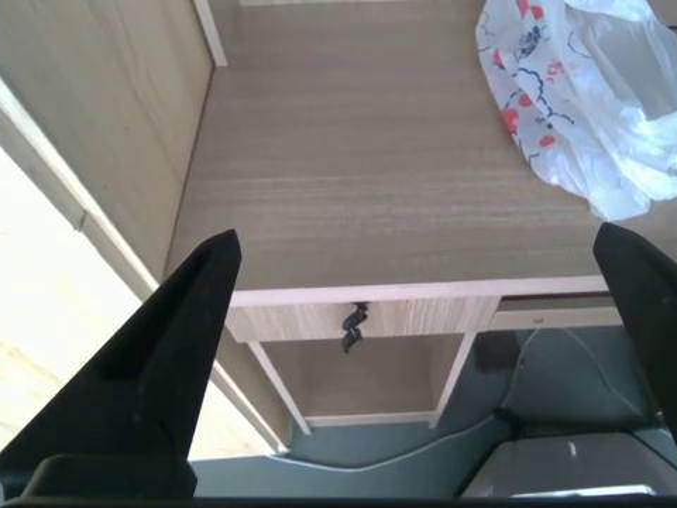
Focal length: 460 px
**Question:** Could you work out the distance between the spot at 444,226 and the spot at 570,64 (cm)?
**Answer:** About 17.7 cm apart.

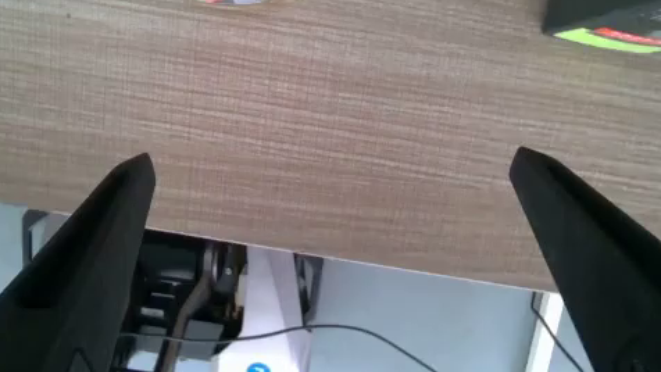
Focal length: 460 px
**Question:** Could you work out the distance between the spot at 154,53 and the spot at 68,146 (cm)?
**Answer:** About 8.0 cm apart.

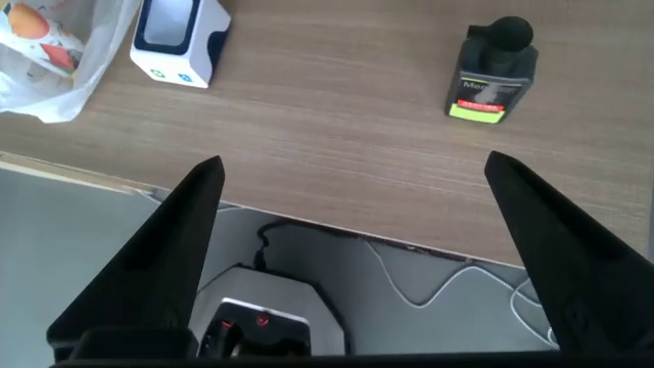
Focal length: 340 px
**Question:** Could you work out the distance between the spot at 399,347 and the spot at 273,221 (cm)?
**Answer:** About 56.7 cm apart.

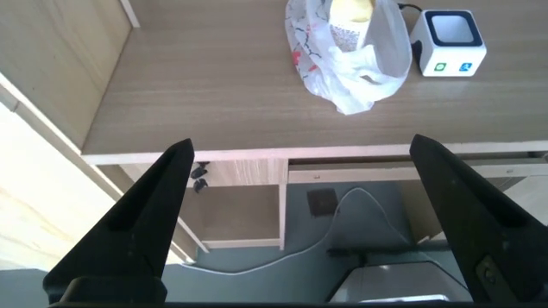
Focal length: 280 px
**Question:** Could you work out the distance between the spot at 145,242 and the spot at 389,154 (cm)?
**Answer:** About 42.1 cm apart.

